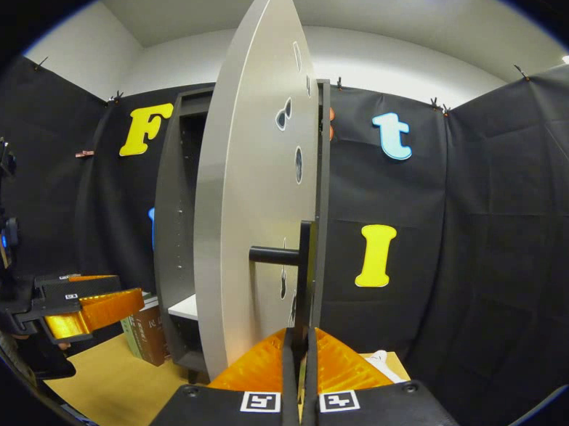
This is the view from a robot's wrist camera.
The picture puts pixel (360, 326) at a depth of 878 mm.
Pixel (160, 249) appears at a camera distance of 459 mm.
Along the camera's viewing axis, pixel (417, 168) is 899 mm out.
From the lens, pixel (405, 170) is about 900 mm away.
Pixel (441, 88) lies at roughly 931 mm from the camera.
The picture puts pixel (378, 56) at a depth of 968 mm.
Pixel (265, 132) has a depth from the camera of 159 mm.
